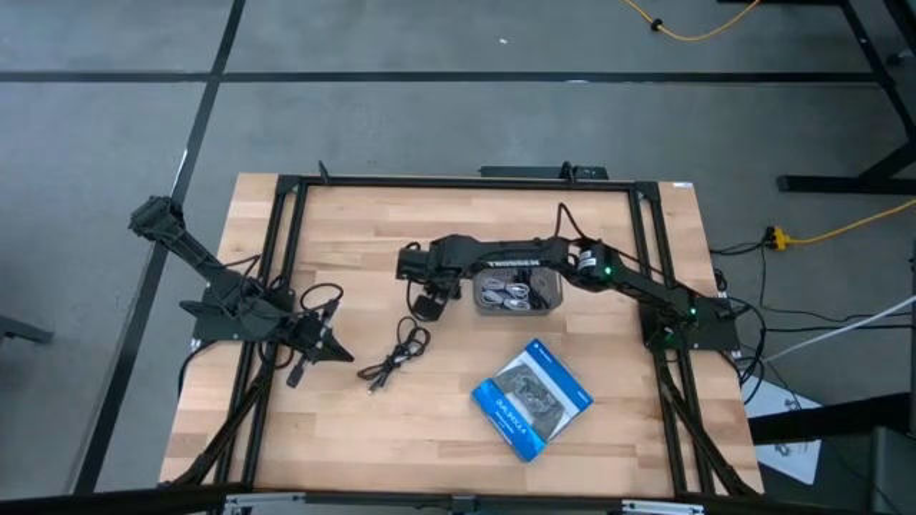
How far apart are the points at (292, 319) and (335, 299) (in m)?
0.09
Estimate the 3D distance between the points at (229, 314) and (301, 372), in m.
0.17
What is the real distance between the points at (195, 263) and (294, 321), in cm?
20.9
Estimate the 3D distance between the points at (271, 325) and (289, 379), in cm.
11.5
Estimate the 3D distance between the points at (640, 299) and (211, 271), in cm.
81.6
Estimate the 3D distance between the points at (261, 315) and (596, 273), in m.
0.58
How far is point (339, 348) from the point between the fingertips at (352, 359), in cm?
3.6
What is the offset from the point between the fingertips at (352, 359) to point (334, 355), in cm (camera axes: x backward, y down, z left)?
2.2, -1.3, 3.1
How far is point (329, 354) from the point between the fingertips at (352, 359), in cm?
5.0
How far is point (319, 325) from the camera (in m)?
0.84
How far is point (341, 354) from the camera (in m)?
0.92
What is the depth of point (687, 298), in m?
0.92
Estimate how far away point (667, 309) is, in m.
0.90
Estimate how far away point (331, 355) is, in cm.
89.2
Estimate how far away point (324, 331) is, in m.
0.91
